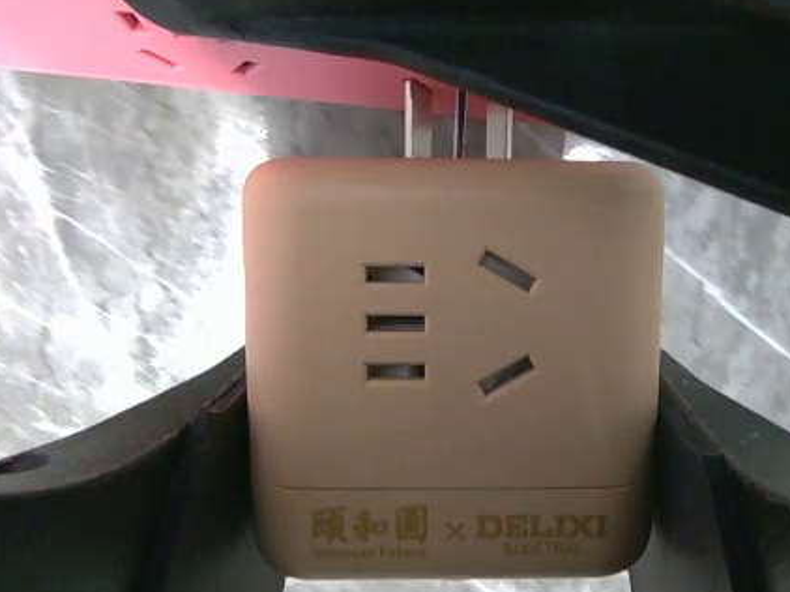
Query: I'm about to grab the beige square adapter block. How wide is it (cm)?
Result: 5.5 cm or so.
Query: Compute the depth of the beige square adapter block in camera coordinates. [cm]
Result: 9.6 cm from the camera.
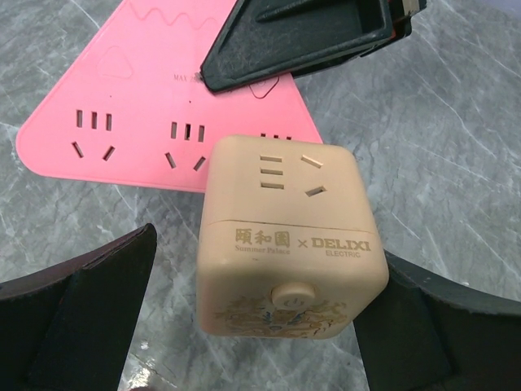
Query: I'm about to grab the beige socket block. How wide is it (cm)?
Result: 5.4 cm or so.
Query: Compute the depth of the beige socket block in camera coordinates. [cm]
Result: 8.6 cm from the camera.
